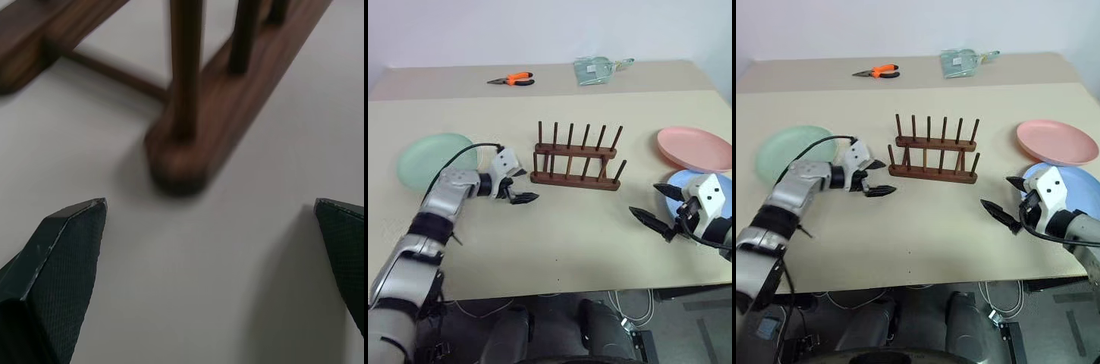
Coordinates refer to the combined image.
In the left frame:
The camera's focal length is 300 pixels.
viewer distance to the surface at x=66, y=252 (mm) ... 72
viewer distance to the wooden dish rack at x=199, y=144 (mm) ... 103
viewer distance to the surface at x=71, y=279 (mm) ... 74
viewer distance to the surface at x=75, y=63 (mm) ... 143
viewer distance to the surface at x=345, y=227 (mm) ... 81
